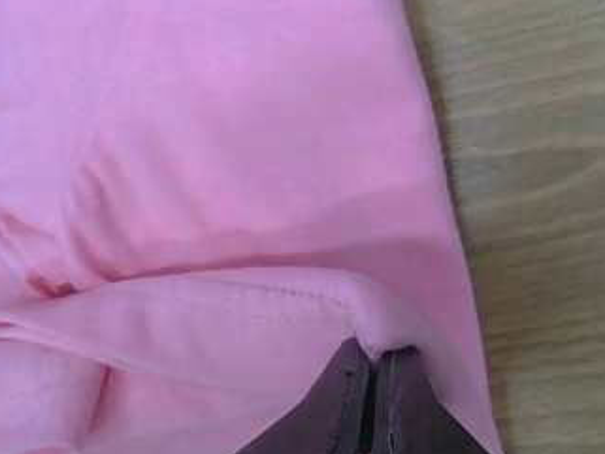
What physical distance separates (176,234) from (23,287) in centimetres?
4.7

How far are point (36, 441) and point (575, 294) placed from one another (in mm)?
131

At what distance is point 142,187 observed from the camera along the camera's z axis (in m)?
0.18

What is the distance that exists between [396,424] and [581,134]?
9.6cm

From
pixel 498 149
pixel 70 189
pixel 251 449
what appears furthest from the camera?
pixel 70 189

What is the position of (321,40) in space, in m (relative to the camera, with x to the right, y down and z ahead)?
(0.004, -0.041, 0.166)

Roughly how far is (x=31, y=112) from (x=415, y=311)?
0.342ft

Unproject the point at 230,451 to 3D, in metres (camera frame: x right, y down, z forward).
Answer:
(-0.017, 0.053, 0.179)

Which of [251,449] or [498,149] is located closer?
[251,449]

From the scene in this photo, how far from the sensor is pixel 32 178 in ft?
0.63

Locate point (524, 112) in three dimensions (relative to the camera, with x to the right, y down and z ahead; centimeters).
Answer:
(5.0, -2.6, 16.5)

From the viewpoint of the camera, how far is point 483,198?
0.17 metres

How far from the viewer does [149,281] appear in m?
0.18

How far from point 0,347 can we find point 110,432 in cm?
3.3

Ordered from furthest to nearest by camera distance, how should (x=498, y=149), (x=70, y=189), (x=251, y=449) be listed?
(x=70, y=189)
(x=498, y=149)
(x=251, y=449)

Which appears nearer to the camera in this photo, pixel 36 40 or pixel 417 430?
pixel 417 430

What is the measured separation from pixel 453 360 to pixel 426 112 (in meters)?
0.06

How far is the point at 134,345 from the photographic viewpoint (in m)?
0.18

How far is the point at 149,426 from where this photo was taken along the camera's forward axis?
0.19m

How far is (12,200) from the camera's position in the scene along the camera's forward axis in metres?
0.20

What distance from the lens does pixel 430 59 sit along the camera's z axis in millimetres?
170

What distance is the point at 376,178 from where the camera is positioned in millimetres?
170
